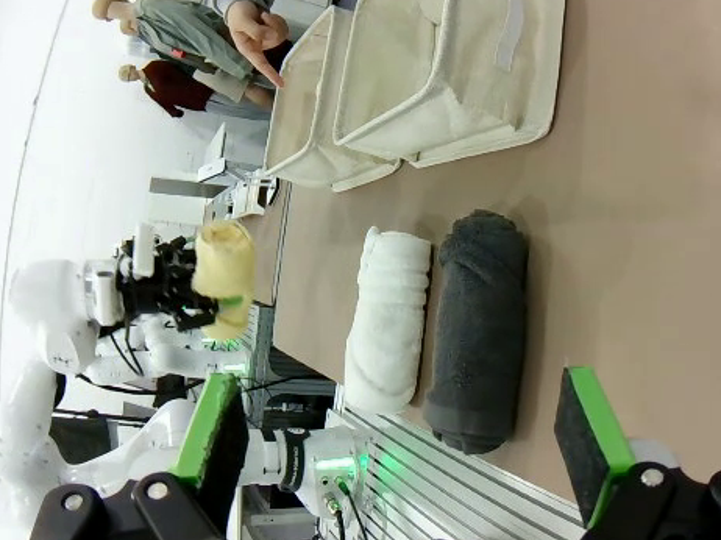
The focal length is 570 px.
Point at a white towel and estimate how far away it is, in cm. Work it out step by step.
Pixel: (392, 317)
Edges: (373, 413), (402, 232)
Size in pixels = √((402 − 373)² + (413 − 232)²) = 183 px
Physical size ≈ 20.9 cm
Depth = focal length × physical size ÷ size in pixels = 570 × 20.9 ÷ 183 = 65.1 cm
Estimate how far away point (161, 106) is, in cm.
489.6
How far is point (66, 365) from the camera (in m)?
0.70
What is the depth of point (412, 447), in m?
0.93
